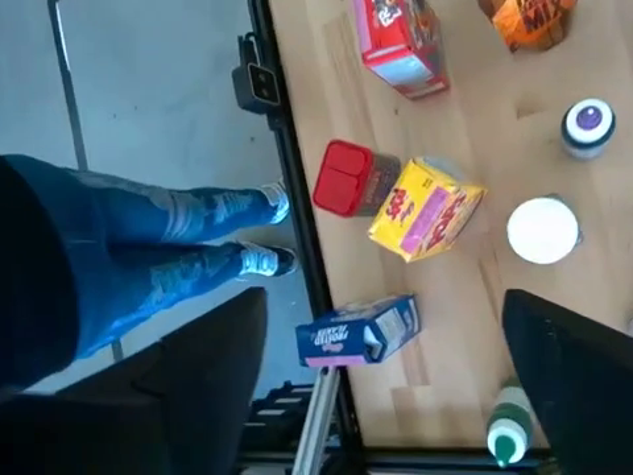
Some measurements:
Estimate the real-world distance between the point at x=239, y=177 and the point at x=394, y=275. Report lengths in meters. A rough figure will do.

Around 1.27 meters

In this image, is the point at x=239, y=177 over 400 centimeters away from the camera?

No

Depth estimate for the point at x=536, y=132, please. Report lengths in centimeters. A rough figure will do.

Around 37 centimeters

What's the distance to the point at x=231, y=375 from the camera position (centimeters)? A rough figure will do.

Around 8 centimeters

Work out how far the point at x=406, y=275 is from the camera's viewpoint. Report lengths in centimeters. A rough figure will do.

Around 45 centimeters

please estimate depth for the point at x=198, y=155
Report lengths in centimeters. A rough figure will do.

Around 174 centimeters

